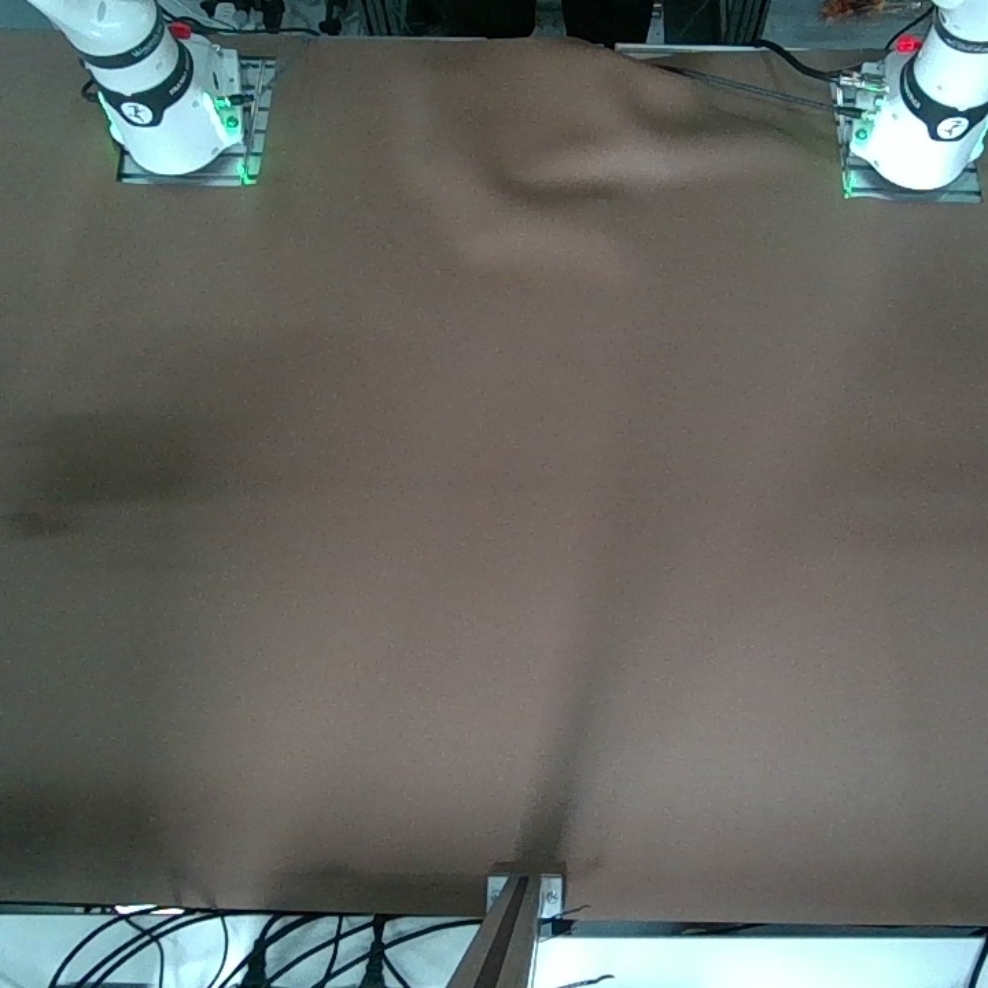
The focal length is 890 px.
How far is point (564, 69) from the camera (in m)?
1.28
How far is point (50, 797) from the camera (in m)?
0.99
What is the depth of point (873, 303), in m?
1.19
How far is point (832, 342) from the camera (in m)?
1.17
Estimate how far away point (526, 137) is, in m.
1.26
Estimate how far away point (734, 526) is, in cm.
109.4
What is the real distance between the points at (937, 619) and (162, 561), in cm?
92.8
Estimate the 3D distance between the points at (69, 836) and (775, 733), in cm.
79.0
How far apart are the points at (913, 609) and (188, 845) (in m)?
0.87
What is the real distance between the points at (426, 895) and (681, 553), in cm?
47.9
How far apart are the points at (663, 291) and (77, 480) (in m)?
0.79
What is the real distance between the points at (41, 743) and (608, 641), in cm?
65.3
